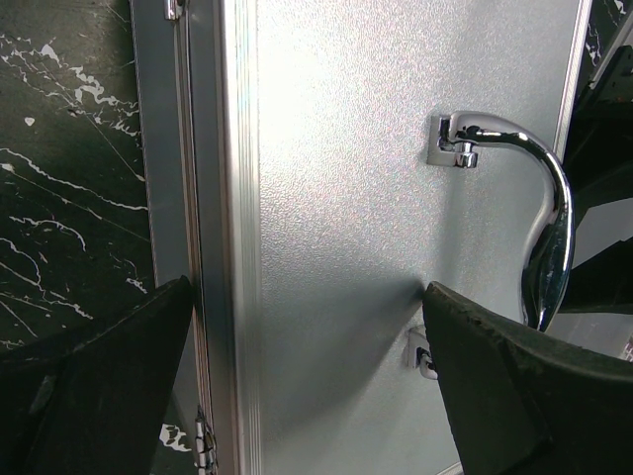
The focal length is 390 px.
Input: Right or left: which way to slide the gripper toward the handle?
Output: right
Input: Looking at the image, is the chrome latch seen at 418,353 situated on the gripper's left or right?
Output: right
Input: How far in front of the end effector tip, along its axis, is the handle in mm?
Output: 29
